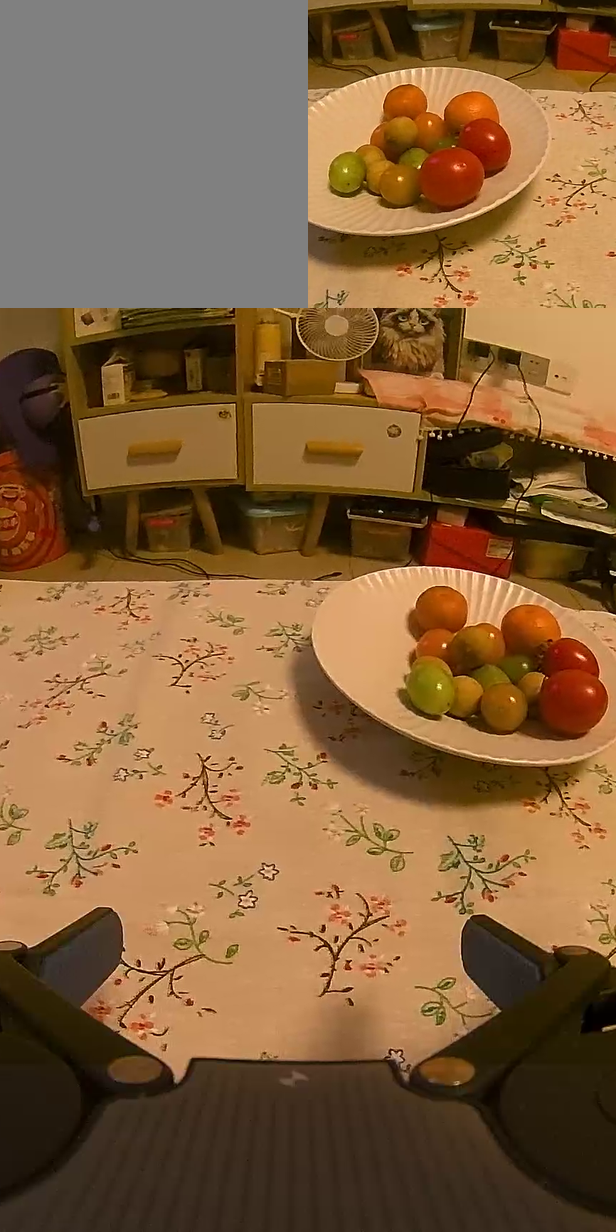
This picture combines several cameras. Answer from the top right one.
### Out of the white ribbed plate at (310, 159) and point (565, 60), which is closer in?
the white ribbed plate at (310, 159)

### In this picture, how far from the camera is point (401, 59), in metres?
~1.320 metres

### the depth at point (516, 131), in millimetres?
~331 millimetres

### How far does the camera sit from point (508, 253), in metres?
~0.269 metres

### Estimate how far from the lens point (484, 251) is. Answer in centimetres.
~27.1 centimetres

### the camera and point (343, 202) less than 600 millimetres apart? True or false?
true

